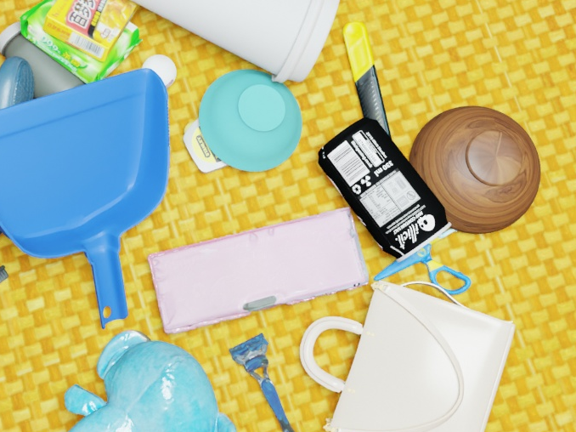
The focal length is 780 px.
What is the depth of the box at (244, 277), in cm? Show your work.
Opposite edges: (156, 296), (360, 245)
Physical span: about 23.1 cm
Span in pixels = sqrt((360 - 156)^2 + (296 - 245)^2) = 210 px
Depth = focal length * physical span / span in pixels = 780 * 23.1 / 210 = 85.8 cm
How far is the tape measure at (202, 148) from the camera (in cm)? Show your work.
Opposite edges: (186, 125), (215, 170)
Physical span: about 6.1 cm
Span in pixels = sqrt((215 - 186)^2 + (170 - 125)^2) = 54 px
Depth = focal length * physical span / span in pixels = 780 * 6.1 / 54 = 88.1 cm
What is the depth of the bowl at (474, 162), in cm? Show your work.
Opposite edges: (444, 111), (516, 220)
Physical span: about 14.4 cm
Span in pixels = sqrt((516 - 444)^2 + (220 - 111)^2) = 131 px
Depth = focal length * physical span / span in pixels = 780 * 14.4 / 131 = 85.7 cm
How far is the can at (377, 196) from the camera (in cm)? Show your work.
Opposite edges: (340, 131), (425, 245)
Physical span: about 15.4 cm
Span in pixels = sqrt((425 - 340)^2 + (245 - 131)^2) = 142 px
Depth = focal length * physical span / span in pixels = 780 * 15.4 / 142 = 84.6 cm
